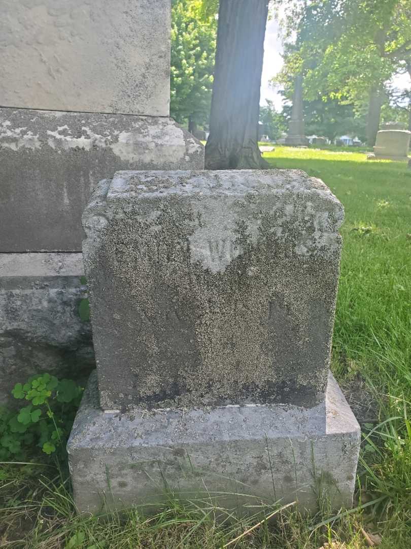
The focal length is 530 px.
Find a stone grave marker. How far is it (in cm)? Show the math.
Location: (212, 343)
Edge pixels: (212, 173), (212, 499)
Size in the image = 499 − 173 = 326 px
Actual size ≈ 60.4 cm
Depth = focal length × actual size / size in the image = 530 × 60.4 / 326 = 98.2 cm
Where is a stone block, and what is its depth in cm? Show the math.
Location: (214, 455)
Edge pixels: (69, 458), (356, 451)
Size in the image = √((356 − 69)² + (458 − 451)²) = 287 px
Actual size ≈ 53.5 cm
Depth = focal length × actual size / size in the image = 530 × 53.5 / 287 = 98.8 cm
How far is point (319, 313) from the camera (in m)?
0.987
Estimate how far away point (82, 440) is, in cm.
98.6
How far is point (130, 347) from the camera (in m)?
0.989
